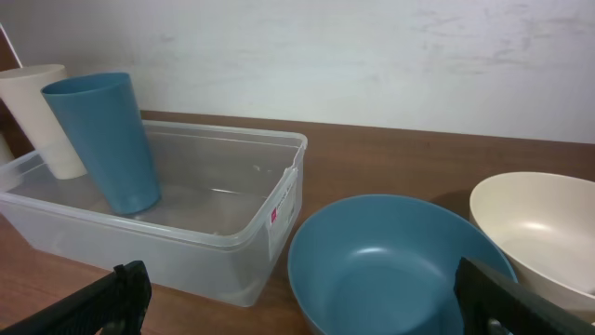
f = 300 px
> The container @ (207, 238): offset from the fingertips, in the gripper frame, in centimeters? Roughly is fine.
left 7 cm, then down 7 cm, then forward 11 cm
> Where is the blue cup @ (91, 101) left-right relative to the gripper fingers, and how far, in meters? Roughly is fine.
left 0.22 m
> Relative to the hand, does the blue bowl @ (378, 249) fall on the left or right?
right
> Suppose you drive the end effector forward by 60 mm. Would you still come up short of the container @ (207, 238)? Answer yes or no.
yes
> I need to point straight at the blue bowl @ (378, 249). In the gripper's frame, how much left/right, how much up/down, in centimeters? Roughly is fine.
right 9 cm, then down 14 cm
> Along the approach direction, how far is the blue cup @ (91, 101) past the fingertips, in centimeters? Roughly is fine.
approx. 24 cm
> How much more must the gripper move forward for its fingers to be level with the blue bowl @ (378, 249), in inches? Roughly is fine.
approx. 7 in
